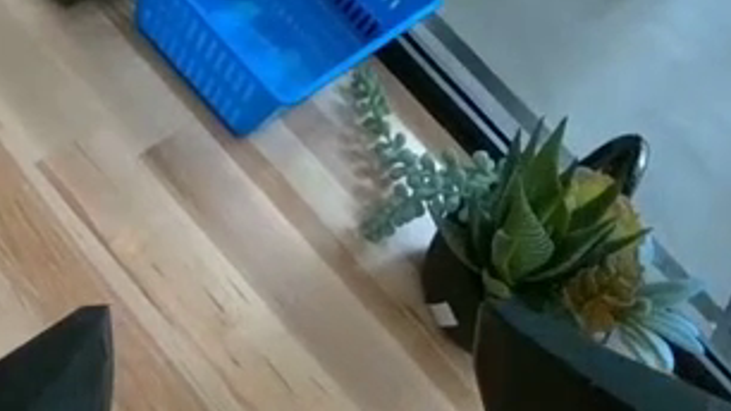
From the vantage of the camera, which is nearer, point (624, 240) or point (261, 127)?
point (624, 240)

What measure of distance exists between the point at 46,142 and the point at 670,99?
2443 mm

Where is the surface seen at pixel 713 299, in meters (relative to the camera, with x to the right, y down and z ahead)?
(0.863, 0.240, 2.158)

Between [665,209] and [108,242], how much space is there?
210.5cm

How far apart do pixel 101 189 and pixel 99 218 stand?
0.015 metres

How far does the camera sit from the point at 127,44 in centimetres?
40.1

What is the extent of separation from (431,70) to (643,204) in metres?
1.845

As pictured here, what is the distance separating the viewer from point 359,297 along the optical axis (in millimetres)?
406

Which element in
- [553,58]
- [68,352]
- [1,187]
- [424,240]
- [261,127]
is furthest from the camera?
[553,58]

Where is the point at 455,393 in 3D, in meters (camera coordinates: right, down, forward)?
(0.043, 0.096, 0.411)

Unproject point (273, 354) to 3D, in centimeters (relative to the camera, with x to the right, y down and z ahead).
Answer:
(-4.4, 7.0, 36.2)

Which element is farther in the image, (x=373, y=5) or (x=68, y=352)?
(x=373, y=5)

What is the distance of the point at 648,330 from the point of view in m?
0.362

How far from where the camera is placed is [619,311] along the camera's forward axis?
0.355 meters

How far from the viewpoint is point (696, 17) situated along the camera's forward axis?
288.4cm

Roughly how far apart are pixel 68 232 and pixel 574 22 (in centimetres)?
234.5

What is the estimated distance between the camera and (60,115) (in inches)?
14.12

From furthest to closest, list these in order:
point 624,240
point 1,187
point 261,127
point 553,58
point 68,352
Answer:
point 553,58
point 261,127
point 624,240
point 1,187
point 68,352

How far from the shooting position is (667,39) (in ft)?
8.892

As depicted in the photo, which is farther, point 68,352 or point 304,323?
point 304,323

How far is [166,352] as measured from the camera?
33.3cm

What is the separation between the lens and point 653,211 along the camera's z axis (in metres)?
2.220

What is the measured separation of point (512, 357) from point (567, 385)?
1.2 cm
